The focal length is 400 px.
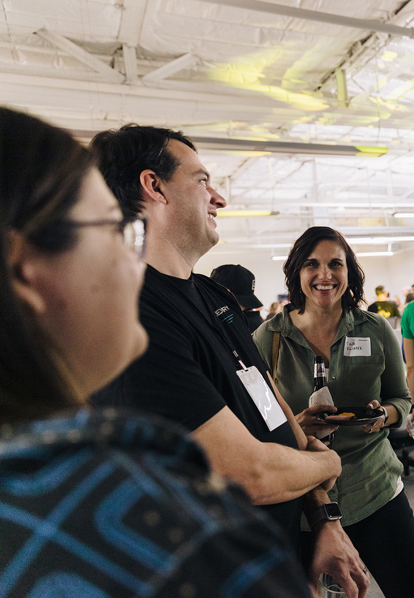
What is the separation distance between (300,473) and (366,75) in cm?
660

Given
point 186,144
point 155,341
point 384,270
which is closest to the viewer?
point 155,341

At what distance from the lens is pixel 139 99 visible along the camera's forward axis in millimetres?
4660

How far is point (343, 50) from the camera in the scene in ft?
17.2

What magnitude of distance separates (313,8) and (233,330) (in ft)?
15.1

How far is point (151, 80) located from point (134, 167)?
13.2 feet

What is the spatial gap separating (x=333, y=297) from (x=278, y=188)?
34.1ft

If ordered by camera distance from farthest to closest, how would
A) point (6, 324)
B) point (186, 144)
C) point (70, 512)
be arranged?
point (186, 144) → point (6, 324) → point (70, 512)

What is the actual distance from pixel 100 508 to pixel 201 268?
14.4m

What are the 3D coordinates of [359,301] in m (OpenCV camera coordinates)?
(0.77, 0.01, 2.01)

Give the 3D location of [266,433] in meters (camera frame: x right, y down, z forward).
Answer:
(0.15, 0.35, 1.02)

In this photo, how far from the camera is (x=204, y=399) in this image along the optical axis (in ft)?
2.63

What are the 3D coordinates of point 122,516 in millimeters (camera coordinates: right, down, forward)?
(-60, 153, 280)

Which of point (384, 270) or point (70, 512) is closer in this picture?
point (70, 512)

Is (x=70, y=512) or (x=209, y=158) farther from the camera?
(x=209, y=158)

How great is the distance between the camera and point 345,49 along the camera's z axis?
5223 mm

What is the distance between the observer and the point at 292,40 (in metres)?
4.88

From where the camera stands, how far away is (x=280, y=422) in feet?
3.54

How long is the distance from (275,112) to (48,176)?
5.19 meters

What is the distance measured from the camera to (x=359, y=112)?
17.6ft

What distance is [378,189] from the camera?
40.9ft

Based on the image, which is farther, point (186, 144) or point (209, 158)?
point (209, 158)

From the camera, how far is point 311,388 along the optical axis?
174 centimetres
